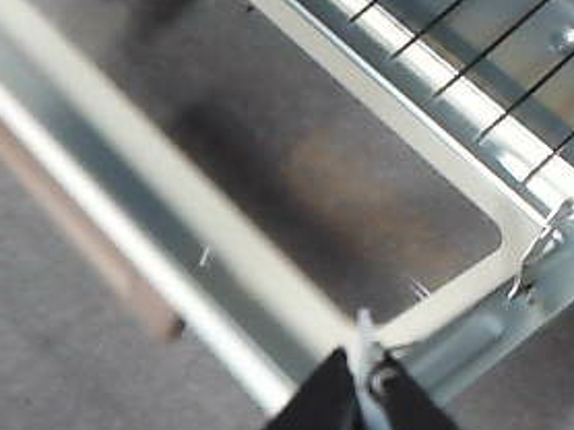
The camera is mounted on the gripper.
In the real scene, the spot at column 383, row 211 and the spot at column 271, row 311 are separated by 0.120 metres, point to point.
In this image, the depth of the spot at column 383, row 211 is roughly 0.421 metres.
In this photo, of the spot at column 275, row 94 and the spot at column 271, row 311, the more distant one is the spot at column 275, row 94.
